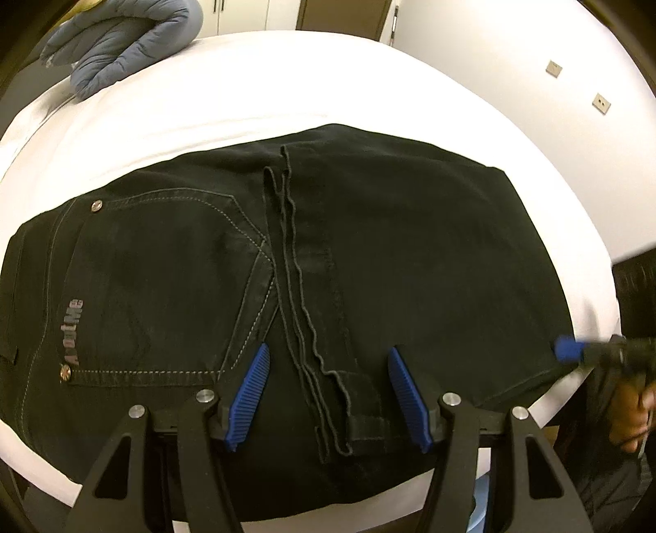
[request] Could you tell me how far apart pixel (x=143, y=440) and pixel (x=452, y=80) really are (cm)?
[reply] About 88.5cm.
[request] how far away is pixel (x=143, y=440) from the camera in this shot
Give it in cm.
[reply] About 4.8cm.
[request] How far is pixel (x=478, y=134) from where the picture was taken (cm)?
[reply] About 30.1cm.
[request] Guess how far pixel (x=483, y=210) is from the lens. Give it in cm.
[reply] About 16.9cm.
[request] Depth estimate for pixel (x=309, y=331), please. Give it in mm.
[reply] About 121mm.
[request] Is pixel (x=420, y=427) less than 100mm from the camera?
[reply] Yes.
